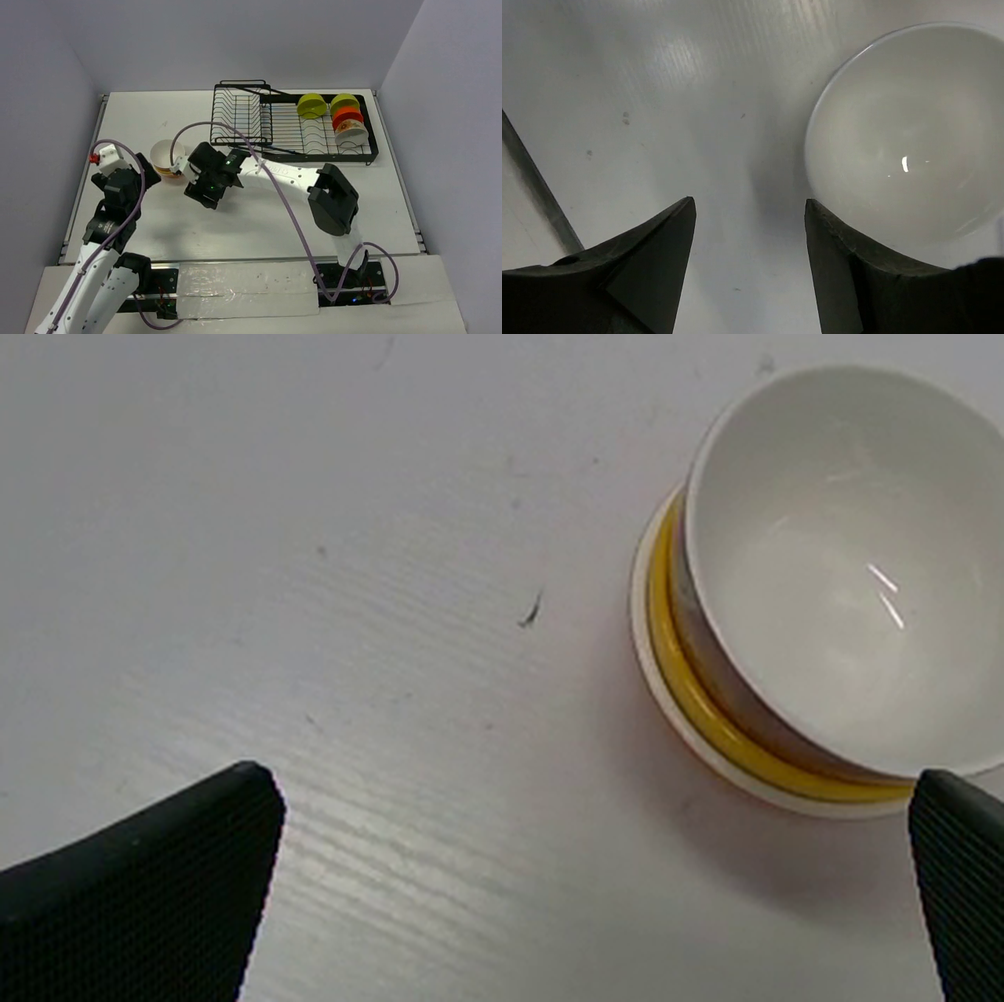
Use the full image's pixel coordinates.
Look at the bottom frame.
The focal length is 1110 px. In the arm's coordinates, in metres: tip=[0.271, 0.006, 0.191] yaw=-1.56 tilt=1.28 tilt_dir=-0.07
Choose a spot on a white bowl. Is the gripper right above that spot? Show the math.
White bowl: pixel (879, 582)
Where the gripper would land: (459, 955)
Error right in the picture ≈ 0.111 m
Error up in the picture ≈ 0.106 m
Picture right, in the arm's axes = (cos(yaw), sin(yaw)) = (cos(-1.56), sin(-1.56)) = (0.011, -1.000)
Picture up, in the arm's axes = (-sin(yaw), cos(yaw)) = (1.000, 0.011)
Move = error right * picture right + error up * picture up = 0.111 * (0.011, -1.000) + 0.106 * (1.000, 0.011) = (0.107, -0.110) m
Target = tip + move = (0.271, 0.006) + (0.107, -0.110) = (0.378, -0.104) m
Distance to move = sqrt(0.107^2 + (-0.110)^2) = 0.153 m
Lined up (within 0.02 m)? 0.153 >= 0.02, so no
